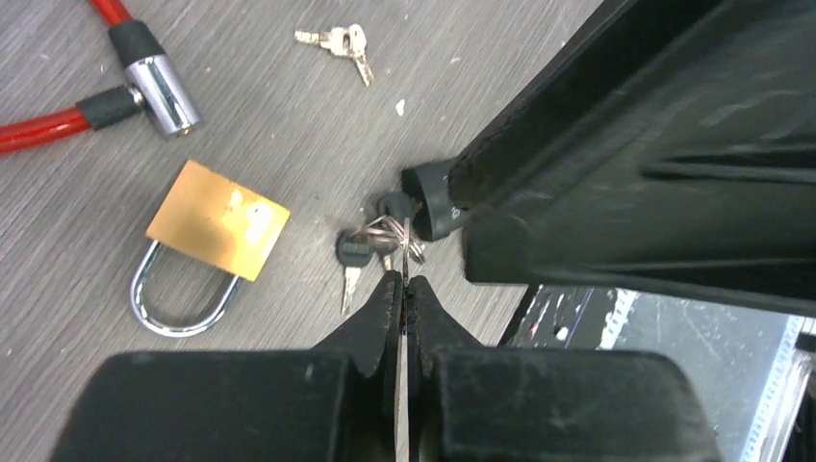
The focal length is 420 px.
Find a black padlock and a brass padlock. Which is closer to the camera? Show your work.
Black padlock: at (440, 218), depth: about 30.1 cm
Brass padlock: at (216, 221), depth: about 24.4 cm
Depths: 24.4 < 30.1
Closer to the camera: brass padlock
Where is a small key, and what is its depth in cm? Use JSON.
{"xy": [355, 252], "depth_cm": 29.6}
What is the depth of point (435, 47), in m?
0.324
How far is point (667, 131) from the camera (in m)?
0.063
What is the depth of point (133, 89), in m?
0.222
